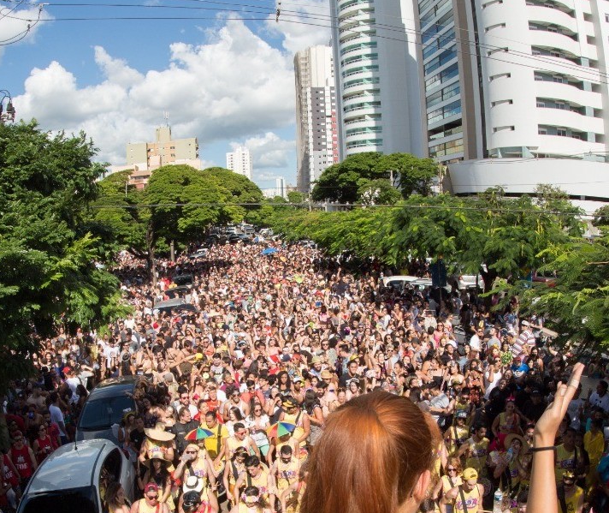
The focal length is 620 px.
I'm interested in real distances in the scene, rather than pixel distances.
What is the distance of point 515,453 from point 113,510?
16.6 ft

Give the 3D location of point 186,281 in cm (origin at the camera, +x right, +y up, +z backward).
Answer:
(-756, -162, -3978)

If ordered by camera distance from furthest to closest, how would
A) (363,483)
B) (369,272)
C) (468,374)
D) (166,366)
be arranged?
(369,272) → (166,366) → (468,374) → (363,483)

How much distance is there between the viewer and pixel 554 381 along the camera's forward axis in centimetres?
1131

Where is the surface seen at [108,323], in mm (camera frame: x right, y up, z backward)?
(-2983, -1022, -9456)

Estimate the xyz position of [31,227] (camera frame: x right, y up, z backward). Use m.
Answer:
(-2.92, 0.30, -6.73)

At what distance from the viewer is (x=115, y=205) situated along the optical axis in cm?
3675

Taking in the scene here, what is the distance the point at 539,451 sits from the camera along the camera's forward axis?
161 centimetres

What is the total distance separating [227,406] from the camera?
433 inches

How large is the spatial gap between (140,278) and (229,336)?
1214 inches

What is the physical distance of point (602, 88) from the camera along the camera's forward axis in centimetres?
6566

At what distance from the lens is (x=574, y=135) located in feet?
216

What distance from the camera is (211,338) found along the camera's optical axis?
1859cm

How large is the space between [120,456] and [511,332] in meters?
11.1

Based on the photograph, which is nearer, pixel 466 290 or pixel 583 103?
pixel 466 290

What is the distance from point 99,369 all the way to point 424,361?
9315 mm

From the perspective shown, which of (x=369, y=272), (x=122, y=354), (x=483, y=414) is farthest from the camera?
(x=369, y=272)

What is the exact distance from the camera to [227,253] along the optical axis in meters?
58.0

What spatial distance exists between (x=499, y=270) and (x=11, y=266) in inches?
611

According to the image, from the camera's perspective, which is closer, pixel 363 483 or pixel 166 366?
pixel 363 483

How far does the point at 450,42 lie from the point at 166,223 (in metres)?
47.3

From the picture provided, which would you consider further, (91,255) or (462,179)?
(462,179)

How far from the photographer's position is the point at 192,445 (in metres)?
8.55
